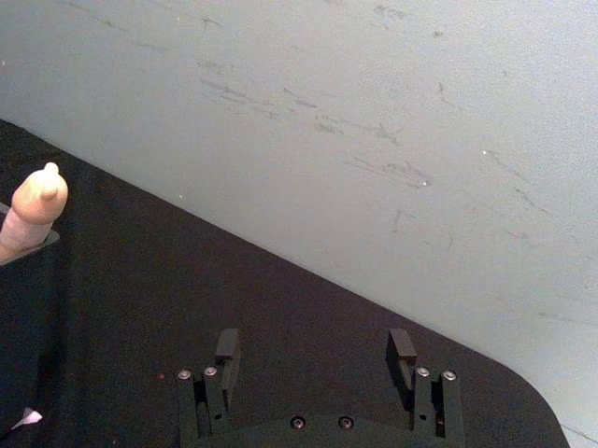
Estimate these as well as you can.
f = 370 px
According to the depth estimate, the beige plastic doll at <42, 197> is 0.139 m from the camera.
